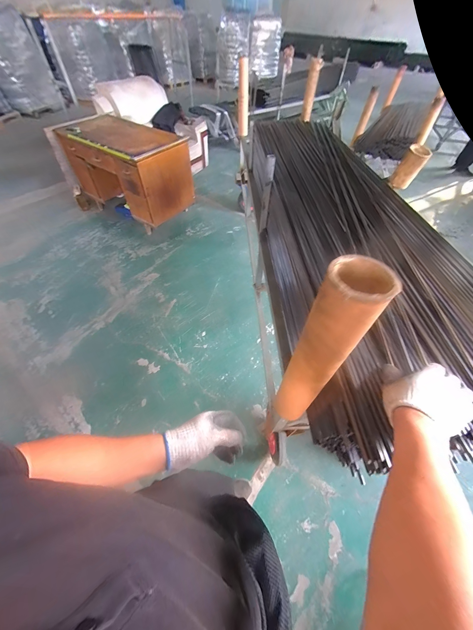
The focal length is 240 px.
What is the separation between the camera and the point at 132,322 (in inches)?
72.13

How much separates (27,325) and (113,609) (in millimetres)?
2209

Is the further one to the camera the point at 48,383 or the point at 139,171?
the point at 139,171

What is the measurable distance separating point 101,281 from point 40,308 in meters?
0.49

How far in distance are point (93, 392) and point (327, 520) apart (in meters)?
1.50

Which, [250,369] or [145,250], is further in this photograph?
[145,250]

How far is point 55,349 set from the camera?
1.70m

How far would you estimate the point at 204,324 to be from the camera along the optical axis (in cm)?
181.8

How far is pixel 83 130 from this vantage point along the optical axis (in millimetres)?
2062

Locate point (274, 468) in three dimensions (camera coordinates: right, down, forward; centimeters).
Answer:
(20.7, 83.8, 127.8)

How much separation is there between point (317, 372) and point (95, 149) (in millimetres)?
2402

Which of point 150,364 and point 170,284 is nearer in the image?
point 150,364

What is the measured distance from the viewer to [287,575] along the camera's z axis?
1.02 metres

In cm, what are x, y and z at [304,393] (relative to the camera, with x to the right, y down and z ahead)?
(15.8, 18.3, 55.0)

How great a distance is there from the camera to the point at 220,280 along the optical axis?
83.47 inches

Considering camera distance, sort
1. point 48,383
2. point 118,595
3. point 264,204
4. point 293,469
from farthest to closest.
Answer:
point 48,383 → point 293,469 → point 264,204 → point 118,595

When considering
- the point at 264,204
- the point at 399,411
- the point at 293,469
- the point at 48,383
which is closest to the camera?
the point at 399,411

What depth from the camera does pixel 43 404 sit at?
148.8 centimetres

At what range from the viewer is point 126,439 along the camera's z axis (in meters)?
0.41

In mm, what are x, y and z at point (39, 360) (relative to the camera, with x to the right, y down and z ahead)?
(-1388, 320, 1659)

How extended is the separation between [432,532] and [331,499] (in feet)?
4.14

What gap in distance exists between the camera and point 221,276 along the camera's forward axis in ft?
7.04

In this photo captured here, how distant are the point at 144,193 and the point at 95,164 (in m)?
0.49
